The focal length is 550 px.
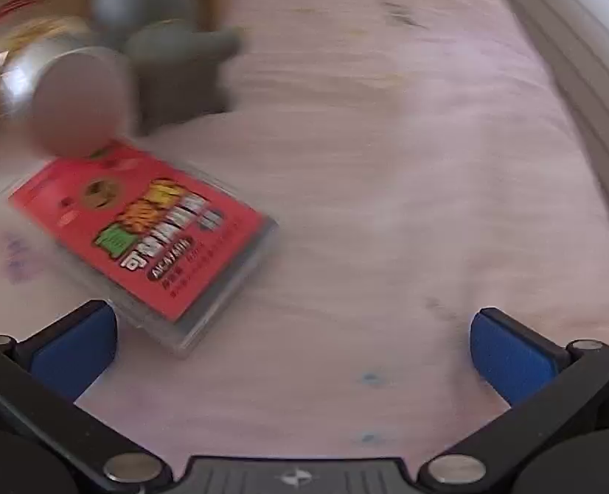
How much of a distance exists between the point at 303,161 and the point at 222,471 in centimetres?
14.8

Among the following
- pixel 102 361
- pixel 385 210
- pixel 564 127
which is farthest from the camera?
pixel 564 127

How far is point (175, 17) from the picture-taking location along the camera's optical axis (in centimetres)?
18.9

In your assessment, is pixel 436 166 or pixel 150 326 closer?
pixel 150 326

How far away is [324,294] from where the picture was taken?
0.16m

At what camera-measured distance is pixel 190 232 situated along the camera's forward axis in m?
0.16

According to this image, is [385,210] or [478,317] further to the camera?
[385,210]

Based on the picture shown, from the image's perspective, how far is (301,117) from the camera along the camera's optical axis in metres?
0.21

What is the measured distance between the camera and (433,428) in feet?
0.46

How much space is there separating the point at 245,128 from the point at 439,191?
0.08 meters

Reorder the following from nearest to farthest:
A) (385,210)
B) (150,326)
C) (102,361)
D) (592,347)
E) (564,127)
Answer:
(592,347) < (102,361) < (150,326) < (385,210) < (564,127)

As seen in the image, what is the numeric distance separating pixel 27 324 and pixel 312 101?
137mm

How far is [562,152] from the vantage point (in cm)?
20.7

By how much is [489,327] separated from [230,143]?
117 millimetres

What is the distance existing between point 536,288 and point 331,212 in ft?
0.24

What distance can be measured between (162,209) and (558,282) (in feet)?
0.42

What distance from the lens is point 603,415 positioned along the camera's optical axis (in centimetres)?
8.2

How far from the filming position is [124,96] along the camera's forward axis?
16.5 centimetres

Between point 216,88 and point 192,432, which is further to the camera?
point 216,88

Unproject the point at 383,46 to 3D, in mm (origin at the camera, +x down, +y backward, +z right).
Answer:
(-92, -239, 37)

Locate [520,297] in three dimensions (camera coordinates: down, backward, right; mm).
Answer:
(17, -164, 68)

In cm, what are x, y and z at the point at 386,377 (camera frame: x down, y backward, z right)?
(3.6, -14.8, 2.3)

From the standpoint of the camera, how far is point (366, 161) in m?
0.20
